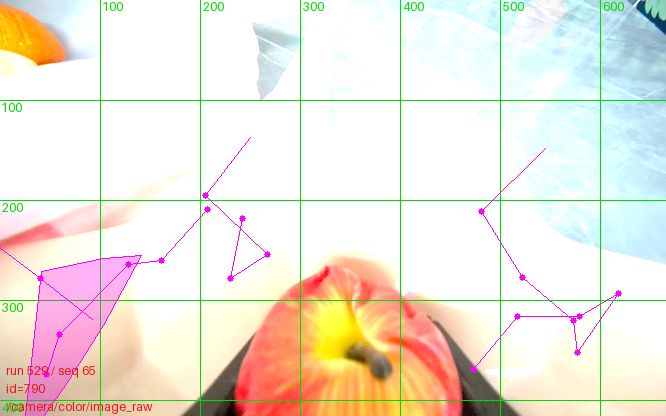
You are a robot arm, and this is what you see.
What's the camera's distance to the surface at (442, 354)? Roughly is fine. approx. 6 cm
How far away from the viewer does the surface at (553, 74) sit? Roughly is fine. approx. 25 cm
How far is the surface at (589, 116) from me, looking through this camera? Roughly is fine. approx. 22 cm
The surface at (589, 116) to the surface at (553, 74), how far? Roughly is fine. approx. 6 cm
